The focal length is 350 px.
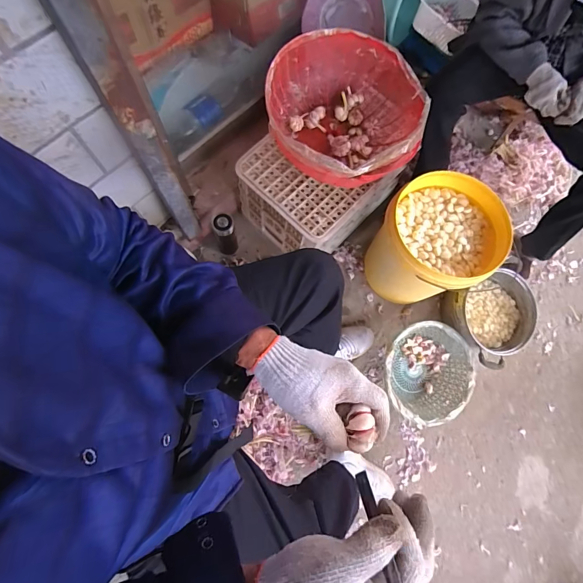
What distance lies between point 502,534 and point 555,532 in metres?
0.286

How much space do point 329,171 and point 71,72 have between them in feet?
1.921

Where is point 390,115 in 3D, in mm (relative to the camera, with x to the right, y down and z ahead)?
(342, -610, 1197)

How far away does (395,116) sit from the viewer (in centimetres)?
118.9

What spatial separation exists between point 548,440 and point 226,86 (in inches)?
79.72

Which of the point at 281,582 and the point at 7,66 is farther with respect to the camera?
the point at 7,66

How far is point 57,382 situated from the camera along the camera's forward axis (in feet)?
0.802

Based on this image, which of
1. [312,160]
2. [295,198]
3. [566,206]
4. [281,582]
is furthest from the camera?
[566,206]

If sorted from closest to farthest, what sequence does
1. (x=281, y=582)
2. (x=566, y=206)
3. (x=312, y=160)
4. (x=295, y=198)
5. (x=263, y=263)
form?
(x=281, y=582), (x=263, y=263), (x=312, y=160), (x=295, y=198), (x=566, y=206)

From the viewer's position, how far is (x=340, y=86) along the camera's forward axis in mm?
1190

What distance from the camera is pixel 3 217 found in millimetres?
229

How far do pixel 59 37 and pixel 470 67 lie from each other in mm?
1204

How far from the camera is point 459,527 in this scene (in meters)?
1.326

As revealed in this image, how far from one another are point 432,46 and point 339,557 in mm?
1914

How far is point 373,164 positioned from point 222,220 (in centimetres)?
52.1

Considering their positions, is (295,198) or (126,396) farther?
(295,198)

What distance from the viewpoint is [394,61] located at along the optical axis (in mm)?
1090

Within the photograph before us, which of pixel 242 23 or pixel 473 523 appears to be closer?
pixel 242 23

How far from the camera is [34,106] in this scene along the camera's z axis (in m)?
0.560

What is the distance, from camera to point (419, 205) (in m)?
1.066

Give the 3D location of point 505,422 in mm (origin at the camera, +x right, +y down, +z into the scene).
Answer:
(889, 546, 1437)

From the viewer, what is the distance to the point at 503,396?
1441 millimetres

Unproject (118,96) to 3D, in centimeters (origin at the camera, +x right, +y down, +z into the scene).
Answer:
(-30.6, -34.4, 61.2)
